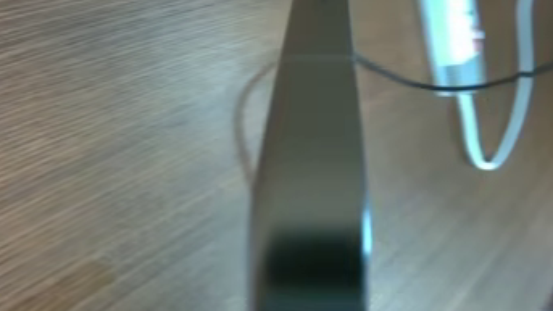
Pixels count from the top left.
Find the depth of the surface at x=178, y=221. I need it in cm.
29.1cm
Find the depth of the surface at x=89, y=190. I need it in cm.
25.7cm
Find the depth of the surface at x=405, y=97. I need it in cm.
44.5cm
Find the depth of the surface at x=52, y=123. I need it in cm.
24.6cm
